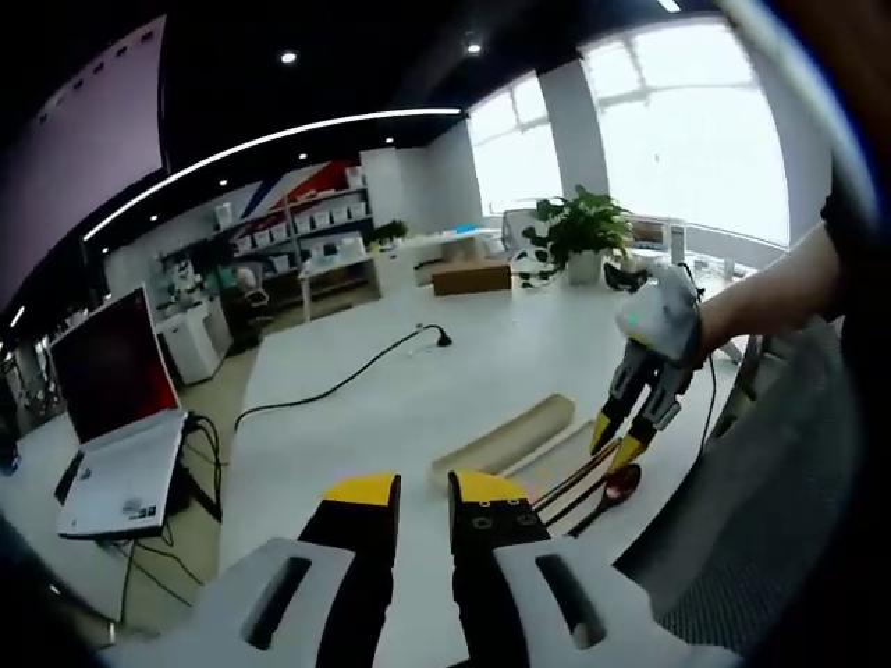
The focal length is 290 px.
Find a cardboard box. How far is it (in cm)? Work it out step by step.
Position in the image: (471, 277)
Edge pixels: (432, 280), (509, 273)
Span in pixels = √((509 − 432)² + (280 − 273)²) = 77 px
True span ≈ 29.7 cm
Distance from the camera = focal length × true span / span in pixels = 290 × 29.7 / 77 = 111.9 cm
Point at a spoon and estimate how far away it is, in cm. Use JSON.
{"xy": [623, 480], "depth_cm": 27.3}
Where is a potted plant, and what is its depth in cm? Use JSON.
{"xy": [586, 230], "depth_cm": 88.9}
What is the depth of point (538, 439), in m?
0.394
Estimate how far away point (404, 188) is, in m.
5.691
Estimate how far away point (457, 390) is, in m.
0.555
